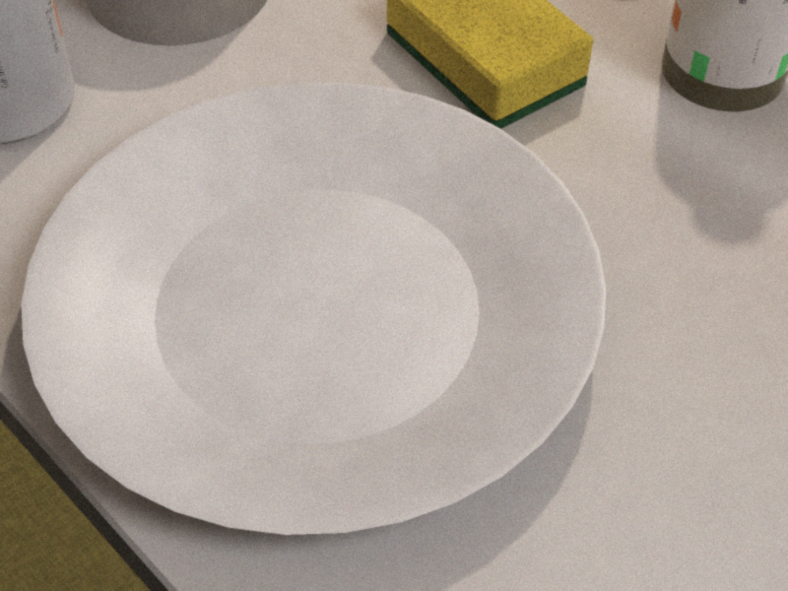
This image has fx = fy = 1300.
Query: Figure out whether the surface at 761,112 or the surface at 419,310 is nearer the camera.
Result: the surface at 419,310
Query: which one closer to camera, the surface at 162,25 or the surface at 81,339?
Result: the surface at 81,339
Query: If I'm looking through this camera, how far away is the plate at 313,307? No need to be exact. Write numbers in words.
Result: twenty-one inches
